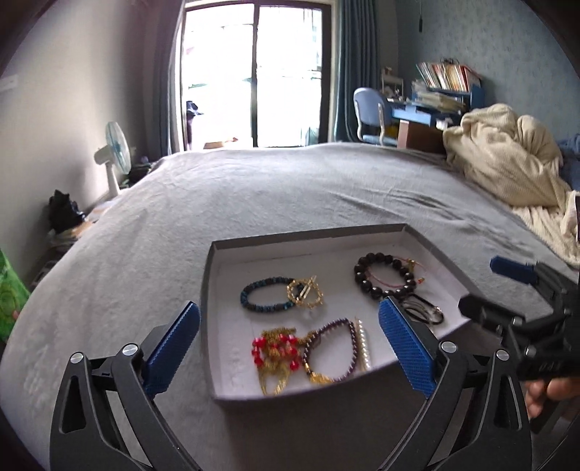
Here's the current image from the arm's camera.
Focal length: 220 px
closest to cam between the point at <357, 174> and the point at <444, 299>? Answer: point at <444, 299>
How far is the point at <153, 136> from where the picture was taken, in m? Answer: 1.84
Give me the range from the camera to the point at <405, 272>. Answer in m. Answer: 0.27
Please estimate how far the point at <357, 174> lies from the point at <343, 129>. Answer in m. Answer: 1.78
How far does the point at <257, 92> lie from the point of view of this shot, in m? Answer: 2.14
